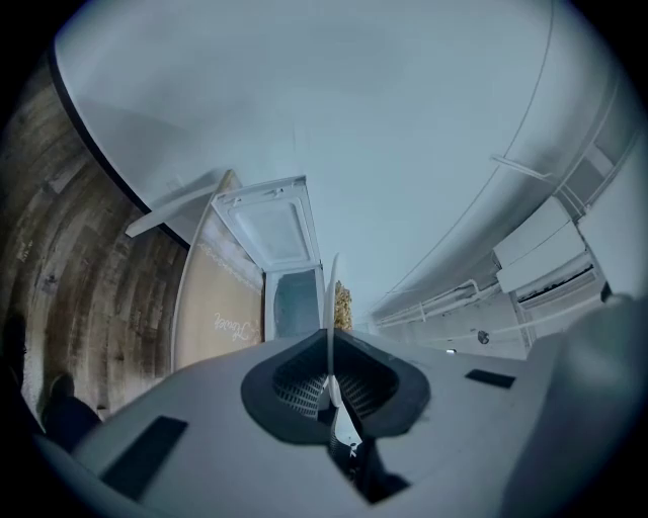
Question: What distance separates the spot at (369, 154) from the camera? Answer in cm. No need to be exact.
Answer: Depth: 54 cm.

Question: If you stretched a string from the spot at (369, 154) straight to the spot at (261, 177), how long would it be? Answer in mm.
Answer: Best guess: 461 mm.

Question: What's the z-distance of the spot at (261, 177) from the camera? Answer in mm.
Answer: Close to 581 mm.

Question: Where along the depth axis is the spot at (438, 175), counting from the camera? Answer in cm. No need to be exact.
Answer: It's 63 cm away.

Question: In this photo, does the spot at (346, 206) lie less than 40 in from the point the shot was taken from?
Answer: yes

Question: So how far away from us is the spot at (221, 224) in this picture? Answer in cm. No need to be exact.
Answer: 35 cm, roughly.

